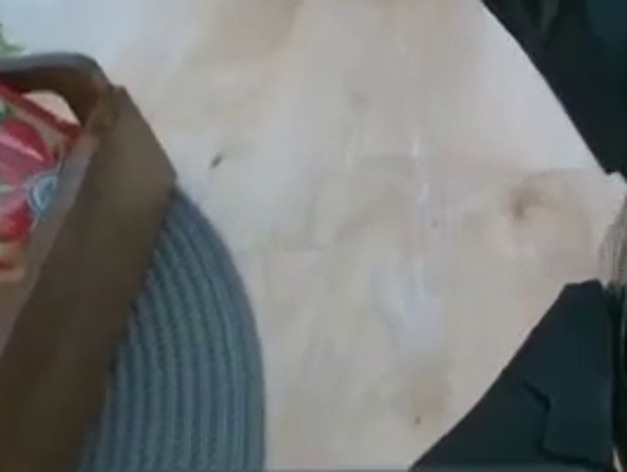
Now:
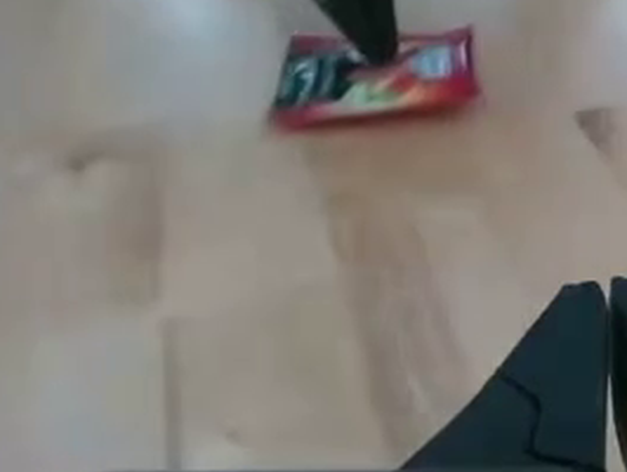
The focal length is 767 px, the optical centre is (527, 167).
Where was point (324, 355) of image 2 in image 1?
out of view
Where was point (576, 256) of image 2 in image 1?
out of view
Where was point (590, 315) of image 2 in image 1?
on the gripper
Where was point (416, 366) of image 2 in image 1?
out of view
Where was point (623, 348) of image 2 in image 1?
on the gripper
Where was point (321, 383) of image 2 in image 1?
out of view
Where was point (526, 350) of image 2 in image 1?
on the gripper
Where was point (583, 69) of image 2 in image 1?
out of view
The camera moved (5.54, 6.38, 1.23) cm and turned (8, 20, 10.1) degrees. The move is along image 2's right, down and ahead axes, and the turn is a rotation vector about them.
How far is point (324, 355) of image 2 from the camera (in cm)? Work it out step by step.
Match in image 1: out of view, so can't triangulate
Estimated depth ≈ 19.5 cm
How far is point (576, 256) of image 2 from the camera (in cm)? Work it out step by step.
Match in image 1: out of view, so can't triangulate
Estimated depth ≈ 22.4 cm
